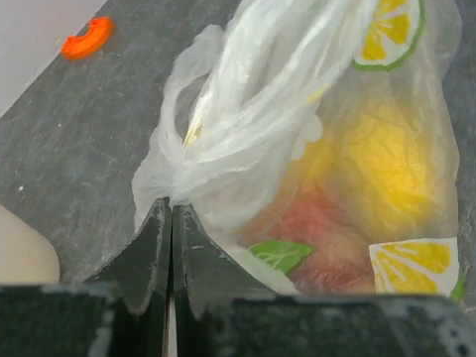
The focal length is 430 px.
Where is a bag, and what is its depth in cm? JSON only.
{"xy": [313, 199], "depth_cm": 31.6}
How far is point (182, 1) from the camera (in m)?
0.610
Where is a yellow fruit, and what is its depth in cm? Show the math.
Location: (413, 264)
Edge pixels: (373, 269), (458, 266)
Span in the image = √((458 − 373)² + (269 − 266)²) = 85 px
True span ≈ 4.4 cm
Depth = focal length × true span ÷ span in the image = 430 × 4.4 ÷ 85 = 22.3 cm
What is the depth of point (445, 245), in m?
0.231
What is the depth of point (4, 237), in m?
0.365
